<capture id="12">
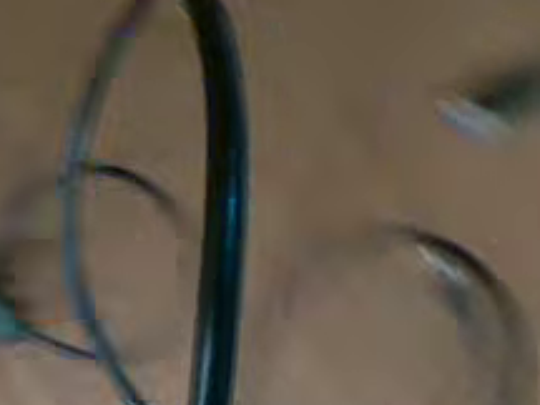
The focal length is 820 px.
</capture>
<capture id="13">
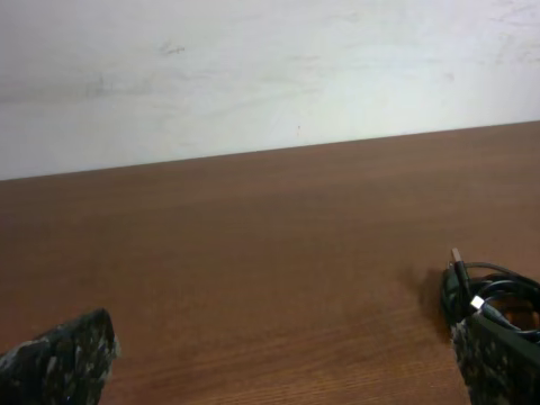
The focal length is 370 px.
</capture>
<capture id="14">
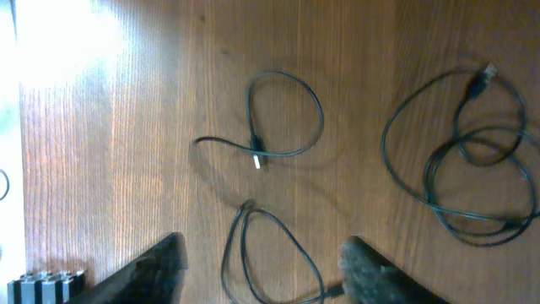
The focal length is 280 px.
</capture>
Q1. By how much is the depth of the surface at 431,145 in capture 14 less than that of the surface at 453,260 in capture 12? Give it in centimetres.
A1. 5.1 cm

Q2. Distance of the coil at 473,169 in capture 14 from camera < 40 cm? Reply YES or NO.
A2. YES

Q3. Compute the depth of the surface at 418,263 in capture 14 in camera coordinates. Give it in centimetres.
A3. About 28.5 cm

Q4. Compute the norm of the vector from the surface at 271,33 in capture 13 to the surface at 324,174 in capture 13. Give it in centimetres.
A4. About 22.5 cm

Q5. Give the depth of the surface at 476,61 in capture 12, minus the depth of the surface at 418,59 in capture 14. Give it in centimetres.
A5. 4.8 cm

